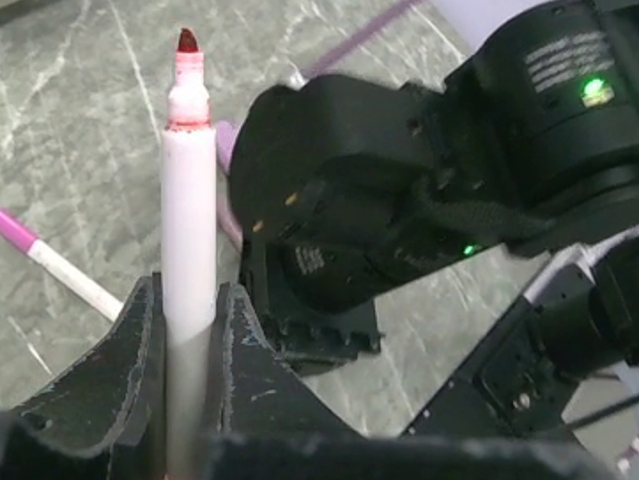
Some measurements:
**Question:** At what distance from the camera does the white-barrelled pen located at (186,229) appear (cm)?
**Answer:** Around 11.1 centimetres.

**Question:** At what distance from the camera does the surface at (524,54) appear (cm)?
**Answer:** Around 25.6 centimetres.

**Question:** At what distance from the camera does the surface at (585,388) appear (cm)?
**Answer:** Around 60.8 centimetres.

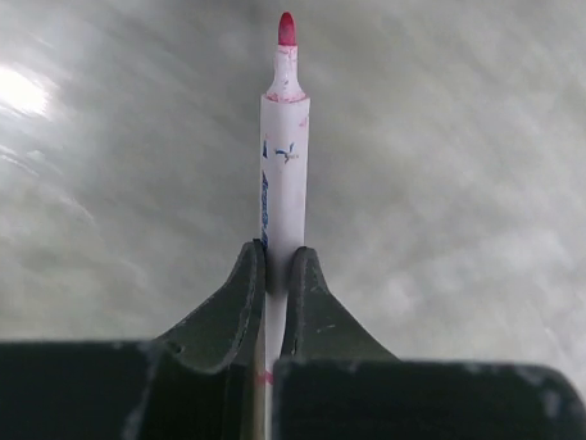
**Question:** At what distance from the camera does the white-barrelled pen located at (284,164) appear (cm)?
**Answer:** Around 12.8 centimetres.

**Question:** At what distance from the camera does the surface at (210,48) appear (cm)?
**Answer:** Around 15.7 centimetres.

**Question:** At what distance from the camera does the surface at (469,385) appear (cm)?
**Answer:** Around 3.2 centimetres.

